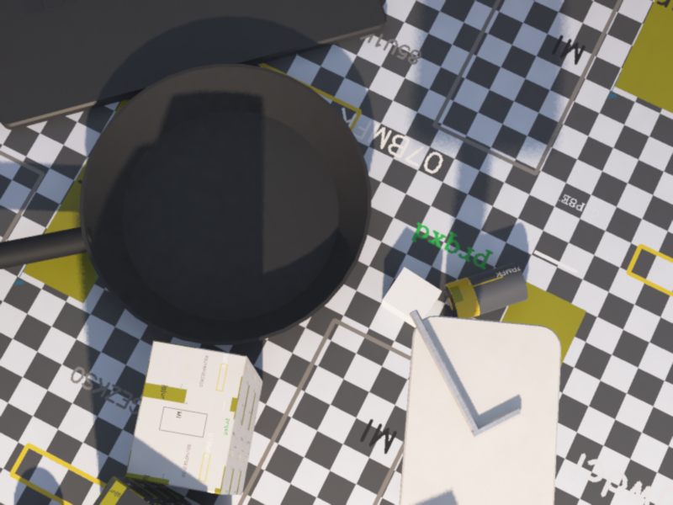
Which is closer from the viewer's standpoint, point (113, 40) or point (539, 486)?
point (539, 486)

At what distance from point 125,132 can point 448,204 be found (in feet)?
0.927

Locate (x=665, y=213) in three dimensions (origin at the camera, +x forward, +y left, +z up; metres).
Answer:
(0.926, -0.283, 0.034)

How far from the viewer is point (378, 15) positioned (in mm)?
955

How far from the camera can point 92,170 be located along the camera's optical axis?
0.892 metres

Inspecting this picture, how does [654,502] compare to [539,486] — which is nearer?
[539,486]

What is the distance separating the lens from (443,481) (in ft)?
2.067

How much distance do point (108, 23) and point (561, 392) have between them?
506mm

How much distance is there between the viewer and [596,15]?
0.968 meters

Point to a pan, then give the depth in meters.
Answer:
(219, 205), 0.924 meters

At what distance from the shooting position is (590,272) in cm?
91.5

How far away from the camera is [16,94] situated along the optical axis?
939 mm

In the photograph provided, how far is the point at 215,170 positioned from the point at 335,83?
0.432 feet

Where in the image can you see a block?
[410,296]

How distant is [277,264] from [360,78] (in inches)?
7.25

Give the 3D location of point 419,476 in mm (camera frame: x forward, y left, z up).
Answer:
(631, -49, -131)

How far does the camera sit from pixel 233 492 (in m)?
0.799

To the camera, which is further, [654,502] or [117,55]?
[117,55]

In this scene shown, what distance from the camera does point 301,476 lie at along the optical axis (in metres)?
0.877
